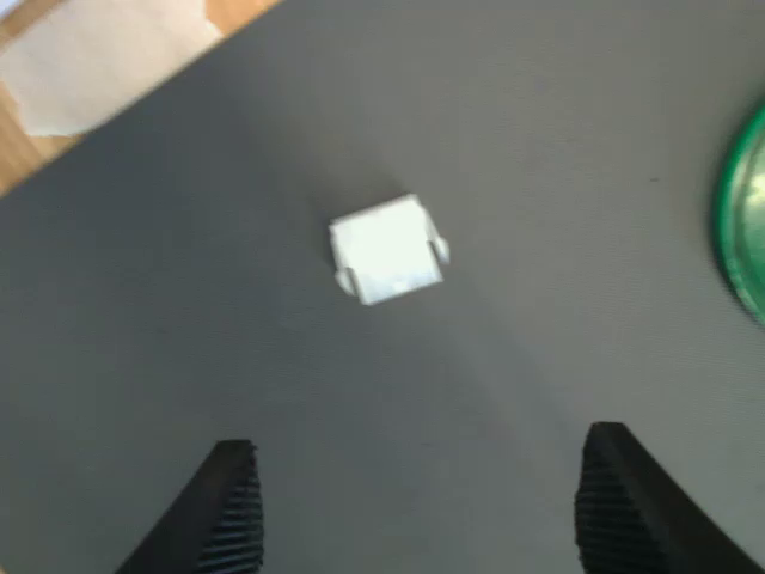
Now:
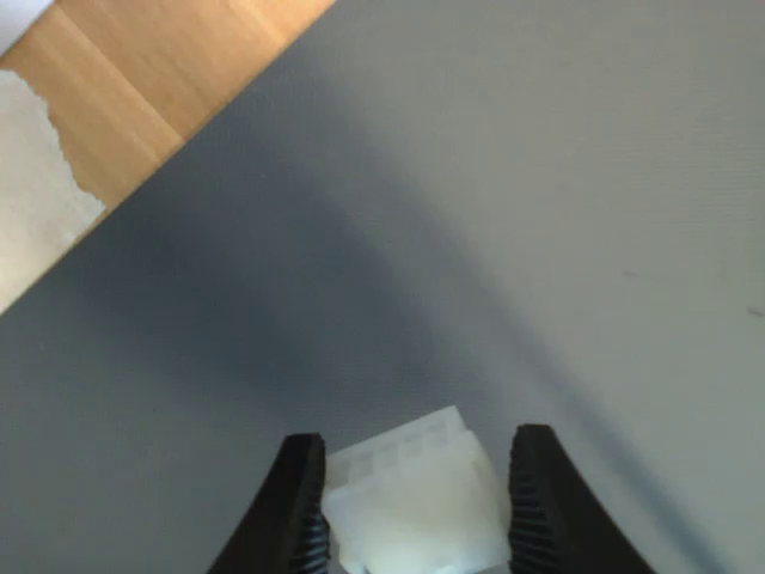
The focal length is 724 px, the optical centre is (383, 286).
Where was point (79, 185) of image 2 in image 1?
[206, 18]
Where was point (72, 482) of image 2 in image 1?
[154, 237]
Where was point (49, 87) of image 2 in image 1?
out of view
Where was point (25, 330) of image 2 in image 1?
[146, 115]
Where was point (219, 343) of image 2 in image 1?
[279, 148]
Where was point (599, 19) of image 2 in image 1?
out of view
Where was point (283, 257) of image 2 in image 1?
[335, 91]
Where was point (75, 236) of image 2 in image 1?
[196, 52]
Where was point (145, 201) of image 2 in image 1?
[248, 35]
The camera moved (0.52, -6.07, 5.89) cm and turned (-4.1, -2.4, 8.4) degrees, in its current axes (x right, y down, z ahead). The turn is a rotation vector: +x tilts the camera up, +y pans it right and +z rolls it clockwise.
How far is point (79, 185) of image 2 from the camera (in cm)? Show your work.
Same point in image 1: (206, 18)
Lens distortion: small
With the camera's turn undone = (206, 18) rotated by (4.1, 2.4, -8.4) degrees = (192, -12)
Disparity in y = -12 − 185 = -197 px
Pixels from centre = -12 − 286 = -298 px
Depth = (focal length × move down − pixels from centre × move ahead) / disparity = (724 × (-6.07) − (-298) × 5.89) / (-197) = (-4394.68 − (-1755.22)) / (-197) = -2639.46 / (-197) = 13.4 cm
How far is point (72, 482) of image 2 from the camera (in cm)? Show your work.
Same point in image 1: (154, 237)
Lens distortion: small
With the camera's turn undone = (154, 237) rotated by (4.1, 2.4, -8.4) degrees = (177, 217)
Disparity in y = 217 − 482 = -265 px
Pixels from centre = 217 − 286 = -69 px
Depth = (focal length × move down − pixels from centre × move ahead) / disparity = (724 × (-6.07) − (-69) × 5.89) / (-265) = (-4394.68 − (-406.41)) / (-265) = -3988.27 / (-265) = 15.1 cm
